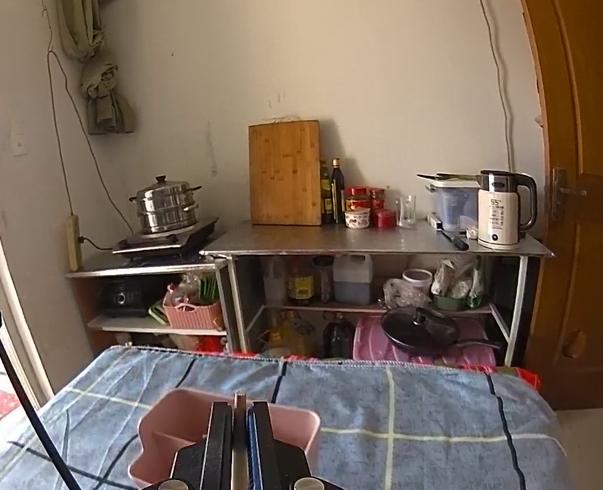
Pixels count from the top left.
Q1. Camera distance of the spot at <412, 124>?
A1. 1.47 metres.

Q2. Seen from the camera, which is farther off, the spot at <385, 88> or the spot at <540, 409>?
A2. The spot at <385, 88>.

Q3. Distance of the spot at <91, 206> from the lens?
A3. 1.52 metres.

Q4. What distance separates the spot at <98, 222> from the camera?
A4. 1.56 metres.

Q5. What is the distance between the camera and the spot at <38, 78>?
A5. 1.19 metres.

